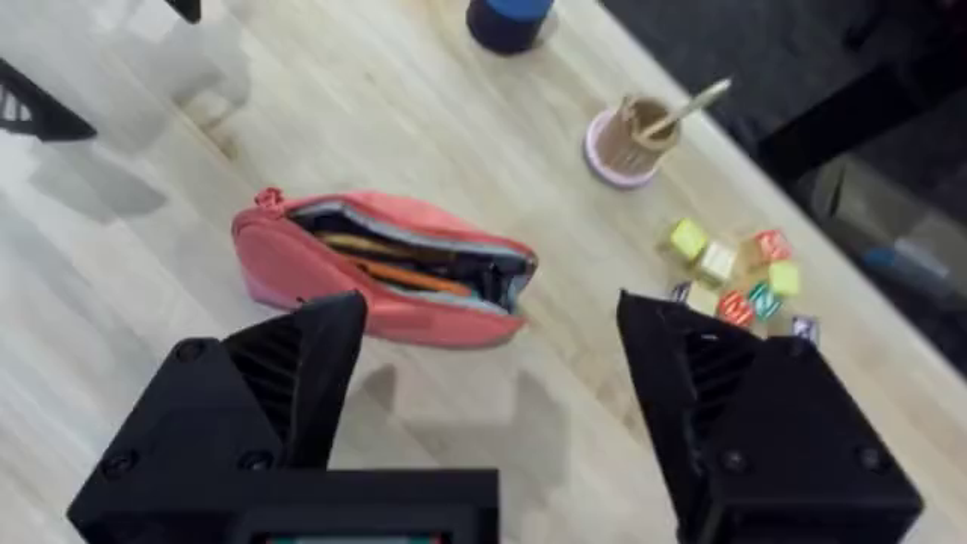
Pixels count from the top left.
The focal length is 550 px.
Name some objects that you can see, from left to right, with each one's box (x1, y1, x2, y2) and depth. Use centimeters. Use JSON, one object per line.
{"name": "pink pencil case", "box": [233, 187, 538, 348], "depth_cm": 41.4}
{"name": "wooden stick", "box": [316, 231, 416, 258], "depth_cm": 38.7}
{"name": "orange pen", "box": [343, 254, 473, 296], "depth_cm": 40.4}
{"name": "pink coaster", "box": [585, 109, 657, 189], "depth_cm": 54.2}
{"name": "brown cup", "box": [595, 97, 680, 177], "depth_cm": 50.2}
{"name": "wooden stick", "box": [636, 79, 731, 141], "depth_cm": 46.7}
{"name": "small colorful cube", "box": [669, 219, 709, 263], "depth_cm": 51.7}
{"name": "small colorful cube", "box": [669, 281, 718, 316], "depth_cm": 50.4}
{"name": "small colorful cube", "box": [698, 242, 737, 283], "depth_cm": 51.9}
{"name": "small colorful cube", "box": [718, 290, 755, 326], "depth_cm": 51.1}
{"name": "small colorful cube", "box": [748, 281, 781, 320], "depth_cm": 52.0}
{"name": "small colorful cube", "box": [754, 230, 792, 264], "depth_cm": 53.8}
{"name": "small colorful cube", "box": [768, 260, 801, 298], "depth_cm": 53.3}
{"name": "small colorful cube", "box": [792, 316, 819, 346], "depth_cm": 52.2}

